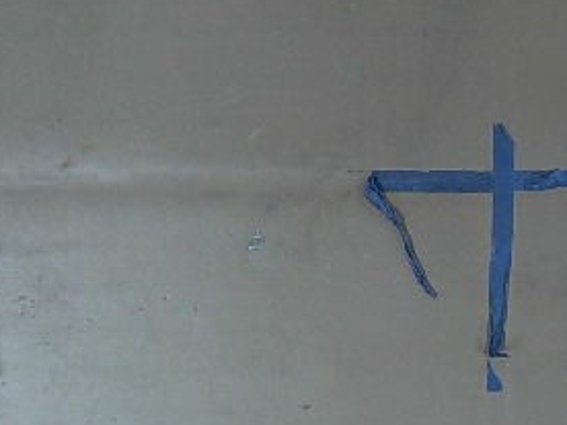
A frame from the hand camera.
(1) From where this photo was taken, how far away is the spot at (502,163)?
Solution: 18 inches or so.
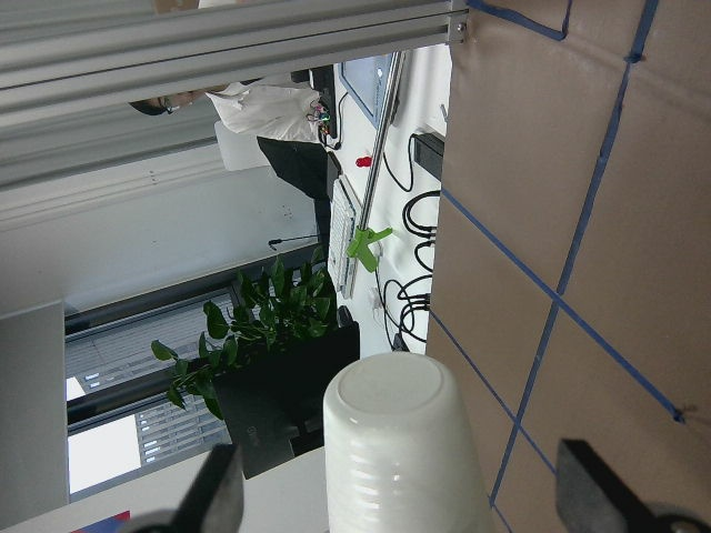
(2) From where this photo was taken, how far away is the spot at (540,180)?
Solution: 20 inches or so.
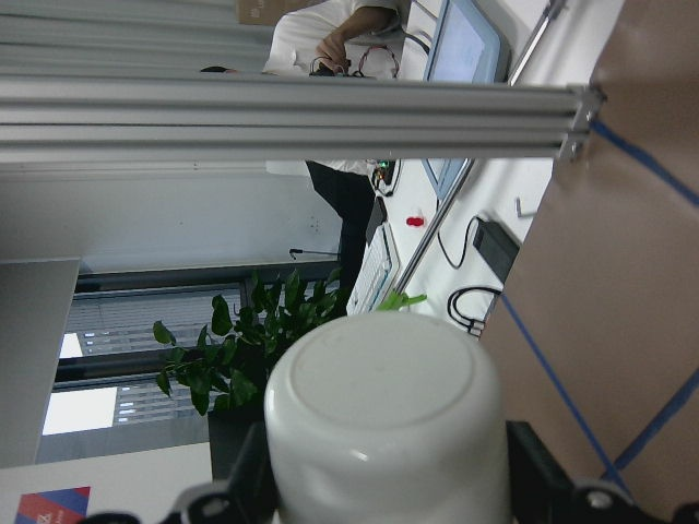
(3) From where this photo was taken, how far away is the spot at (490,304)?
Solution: 29 inches or so.
